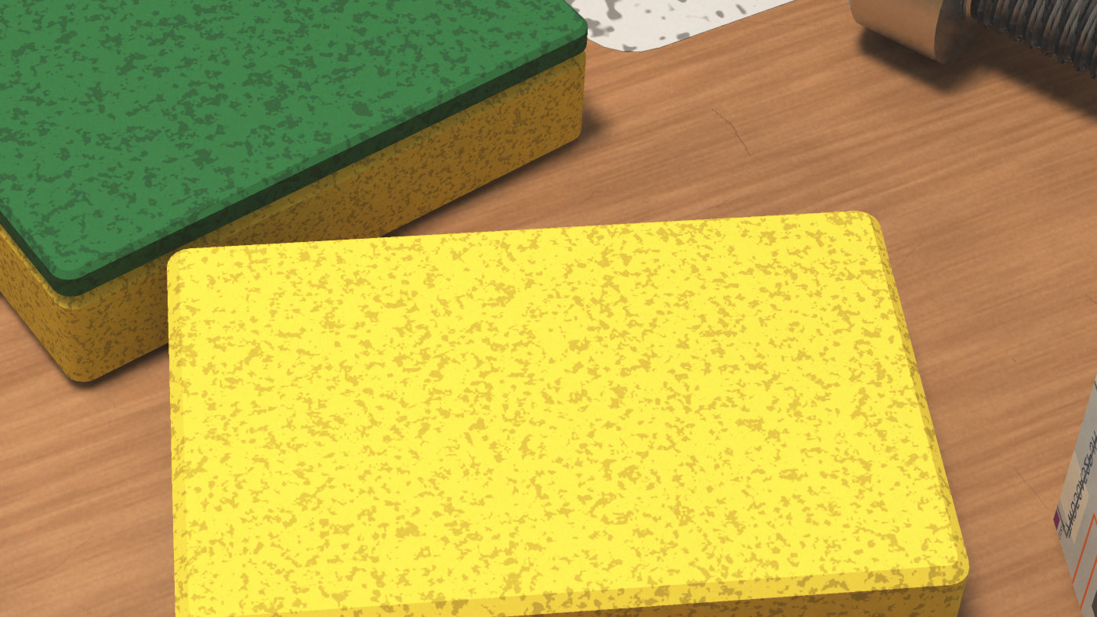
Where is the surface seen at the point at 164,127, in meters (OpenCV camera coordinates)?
(-0.063, -0.030, 0.440)

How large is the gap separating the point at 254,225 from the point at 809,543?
11.1cm

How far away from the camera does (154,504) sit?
424mm

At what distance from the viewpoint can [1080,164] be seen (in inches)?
18.98

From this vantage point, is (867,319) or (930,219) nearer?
(867,319)

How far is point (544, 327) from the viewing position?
41.1 centimetres

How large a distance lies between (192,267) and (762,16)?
0.139 m

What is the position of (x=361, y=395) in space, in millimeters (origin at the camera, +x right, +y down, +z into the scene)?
(-28, 13, 401)

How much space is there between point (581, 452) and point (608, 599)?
2.6 centimetres

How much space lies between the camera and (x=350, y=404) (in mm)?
400

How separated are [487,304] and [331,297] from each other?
0.080 feet

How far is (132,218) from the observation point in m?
0.426

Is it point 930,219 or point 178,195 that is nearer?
point 178,195

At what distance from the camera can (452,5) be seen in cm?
46.2

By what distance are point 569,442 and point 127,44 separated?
11.4 centimetres

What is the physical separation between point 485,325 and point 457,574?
4.7 cm

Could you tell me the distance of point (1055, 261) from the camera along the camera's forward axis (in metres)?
0.466

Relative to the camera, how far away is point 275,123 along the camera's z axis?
0.442 metres

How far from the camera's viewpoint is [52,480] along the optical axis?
0.426 metres

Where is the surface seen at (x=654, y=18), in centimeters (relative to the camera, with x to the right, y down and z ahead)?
(2.0, -5.5, 50.3)
